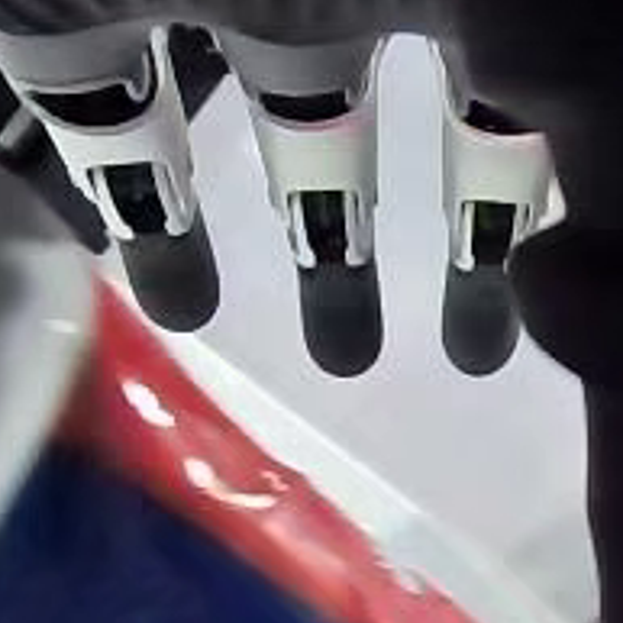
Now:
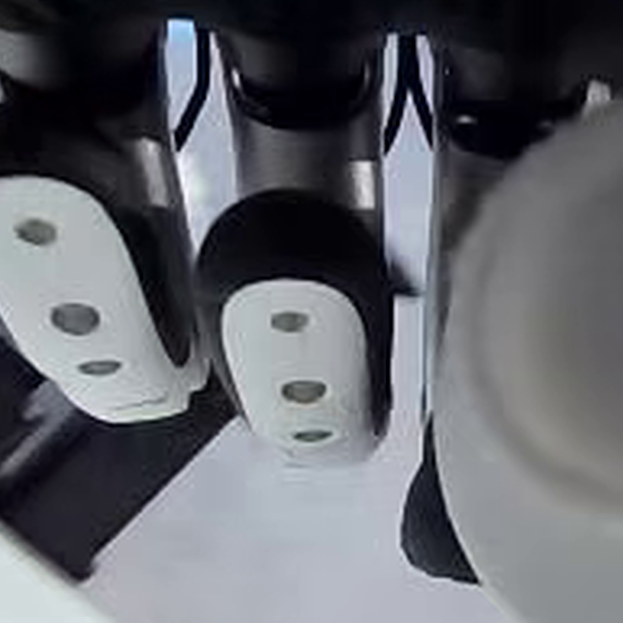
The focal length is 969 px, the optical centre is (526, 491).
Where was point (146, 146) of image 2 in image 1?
on the gripper
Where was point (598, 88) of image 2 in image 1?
on the gripper
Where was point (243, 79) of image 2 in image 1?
on the gripper
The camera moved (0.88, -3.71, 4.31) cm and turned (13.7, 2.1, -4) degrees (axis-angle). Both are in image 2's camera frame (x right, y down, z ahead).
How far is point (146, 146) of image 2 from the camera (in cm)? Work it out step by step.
Match in image 1: it moves with the camera, so can't triangulate
Depth: about 9.6 cm
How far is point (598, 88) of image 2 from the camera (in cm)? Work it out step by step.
Match in image 1: it moves with the camera, so can't triangulate
Depth: about 7.0 cm
